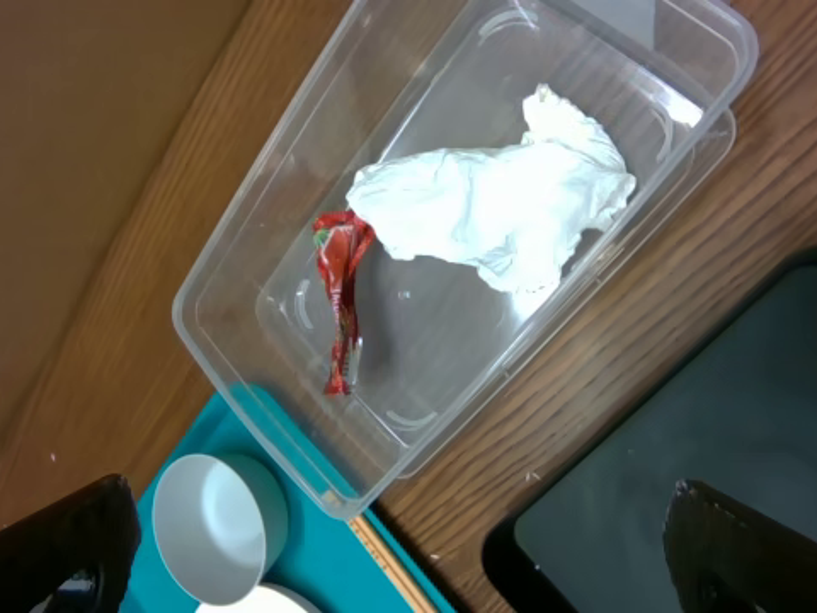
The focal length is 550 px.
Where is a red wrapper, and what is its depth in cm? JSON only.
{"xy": [344, 235], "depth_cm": 39.6}
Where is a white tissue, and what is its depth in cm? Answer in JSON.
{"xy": [492, 210], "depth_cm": 33.6}
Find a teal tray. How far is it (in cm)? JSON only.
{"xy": [325, 567], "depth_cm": 44.4}
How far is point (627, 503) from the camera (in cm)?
34.1
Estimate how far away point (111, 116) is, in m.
0.454
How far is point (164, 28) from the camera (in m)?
0.432
